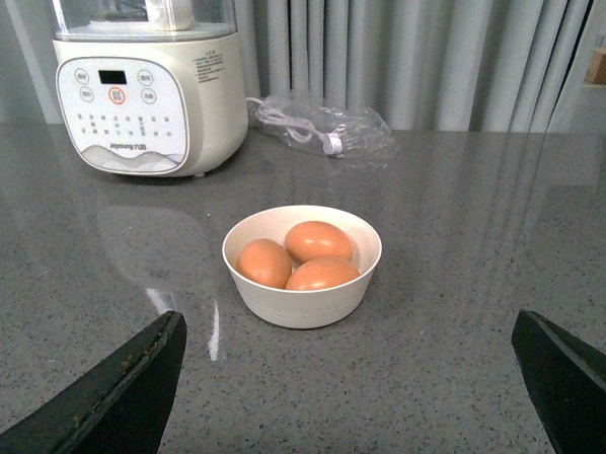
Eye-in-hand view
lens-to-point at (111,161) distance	486 mm
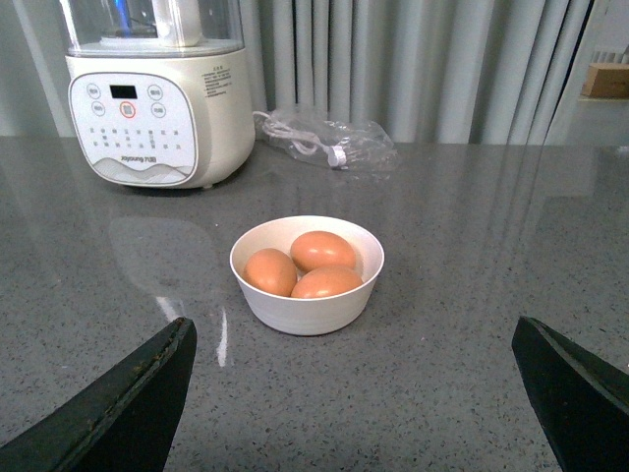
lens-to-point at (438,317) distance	310 mm
